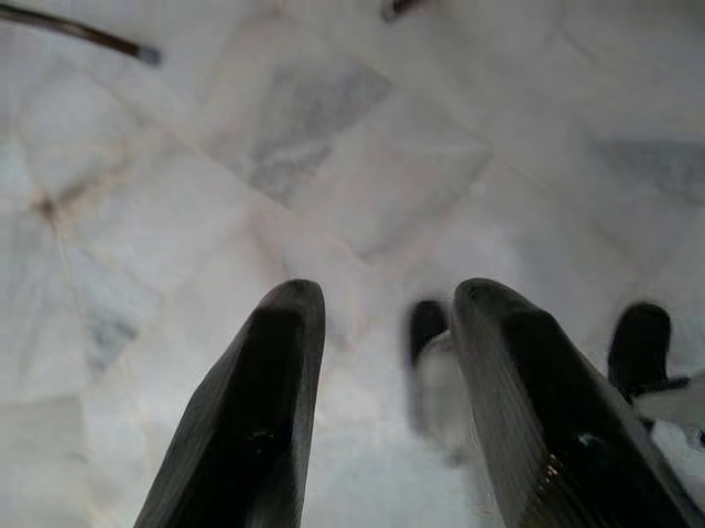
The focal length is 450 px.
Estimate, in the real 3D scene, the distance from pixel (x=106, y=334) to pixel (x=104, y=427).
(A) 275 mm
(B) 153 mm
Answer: B
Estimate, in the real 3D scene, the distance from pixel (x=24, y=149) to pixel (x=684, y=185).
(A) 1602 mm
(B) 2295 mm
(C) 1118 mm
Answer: C
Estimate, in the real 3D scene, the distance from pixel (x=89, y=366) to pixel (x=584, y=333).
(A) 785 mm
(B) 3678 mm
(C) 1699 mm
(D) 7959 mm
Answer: A
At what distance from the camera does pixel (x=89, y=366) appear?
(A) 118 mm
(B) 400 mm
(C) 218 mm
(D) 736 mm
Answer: D
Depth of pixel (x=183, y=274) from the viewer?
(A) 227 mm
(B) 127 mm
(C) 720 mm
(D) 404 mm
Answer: C
